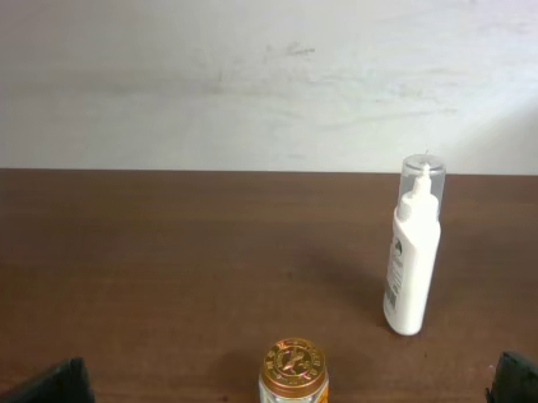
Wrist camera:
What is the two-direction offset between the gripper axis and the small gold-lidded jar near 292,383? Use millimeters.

3 mm to the left and 118 mm down

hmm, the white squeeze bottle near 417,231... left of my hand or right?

Right

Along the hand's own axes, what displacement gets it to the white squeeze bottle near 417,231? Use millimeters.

85 mm to the right, 58 mm down and 195 mm forward

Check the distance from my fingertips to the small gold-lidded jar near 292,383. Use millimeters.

162 mm

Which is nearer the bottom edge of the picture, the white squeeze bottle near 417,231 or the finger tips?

The finger tips

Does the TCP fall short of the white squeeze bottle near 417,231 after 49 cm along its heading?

No

